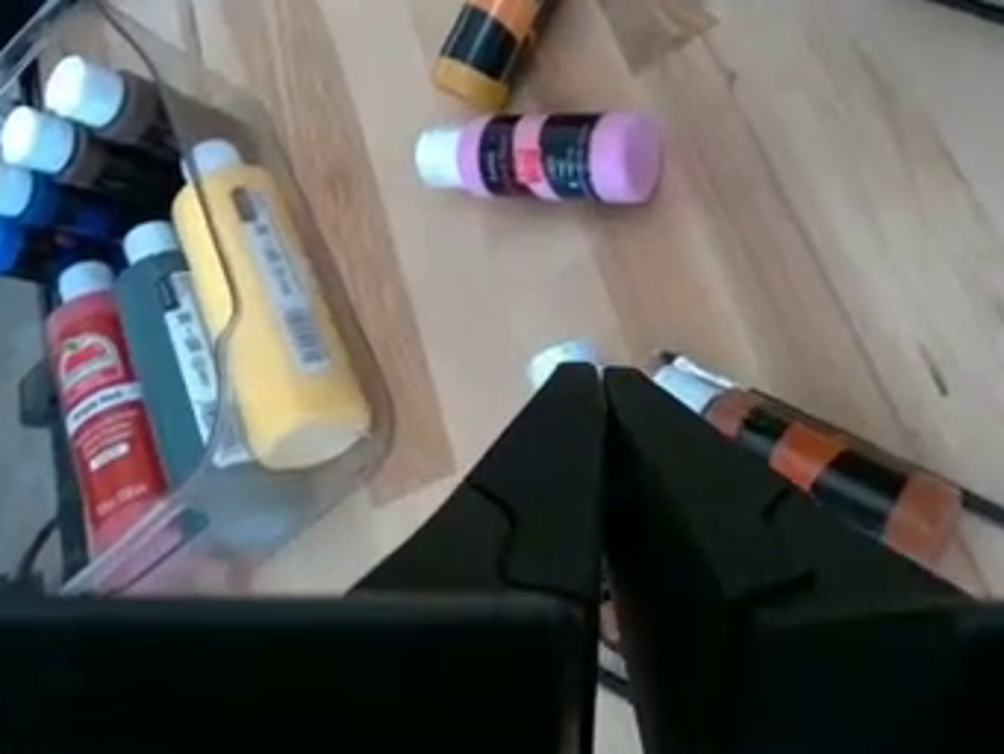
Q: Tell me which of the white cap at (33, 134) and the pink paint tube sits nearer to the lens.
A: The pink paint tube.
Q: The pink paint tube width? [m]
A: 0.030 metres.
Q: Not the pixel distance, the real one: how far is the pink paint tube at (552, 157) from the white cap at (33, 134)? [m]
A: 0.245 metres.
